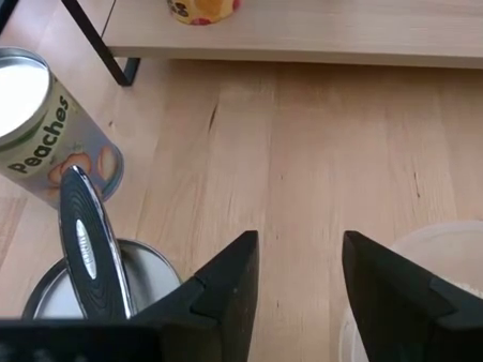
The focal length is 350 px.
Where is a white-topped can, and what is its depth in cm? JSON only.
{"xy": [8, 114], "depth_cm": 18.5}
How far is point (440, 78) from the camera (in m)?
0.30
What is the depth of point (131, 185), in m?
0.27
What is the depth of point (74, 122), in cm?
21.2
